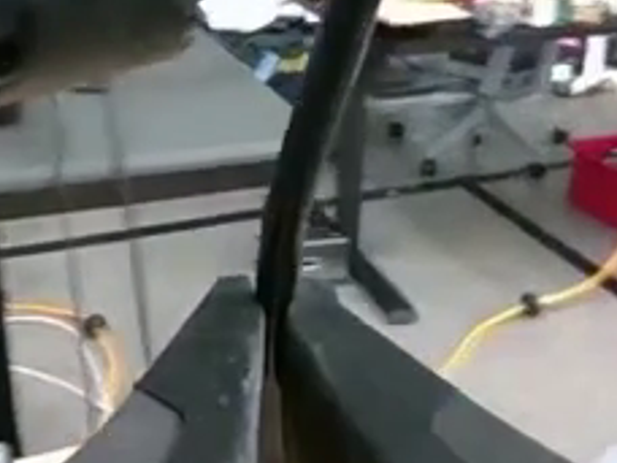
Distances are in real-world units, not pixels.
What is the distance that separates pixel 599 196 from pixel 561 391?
1.020 meters

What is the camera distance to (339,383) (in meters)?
0.079

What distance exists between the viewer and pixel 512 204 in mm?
3096

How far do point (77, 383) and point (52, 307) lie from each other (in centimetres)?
33.6

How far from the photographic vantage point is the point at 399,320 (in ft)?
7.968

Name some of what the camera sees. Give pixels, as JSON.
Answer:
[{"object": "cord", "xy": [350, 28]}]

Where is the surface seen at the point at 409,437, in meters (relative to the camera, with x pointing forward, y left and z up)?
(0.069, -0.007, -0.015)

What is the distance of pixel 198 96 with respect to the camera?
3.299 feet

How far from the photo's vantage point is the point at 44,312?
2315 millimetres

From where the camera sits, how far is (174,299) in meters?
2.484

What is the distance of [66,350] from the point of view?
218.2 cm

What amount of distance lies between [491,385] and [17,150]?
1.603 m

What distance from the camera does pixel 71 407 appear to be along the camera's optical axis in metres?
1.996

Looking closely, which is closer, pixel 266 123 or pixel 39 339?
pixel 266 123

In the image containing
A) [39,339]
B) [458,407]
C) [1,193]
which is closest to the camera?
[458,407]

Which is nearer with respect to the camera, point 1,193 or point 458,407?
point 458,407

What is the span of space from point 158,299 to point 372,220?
828mm

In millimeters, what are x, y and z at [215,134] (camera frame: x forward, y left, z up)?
(904, 99, 102)
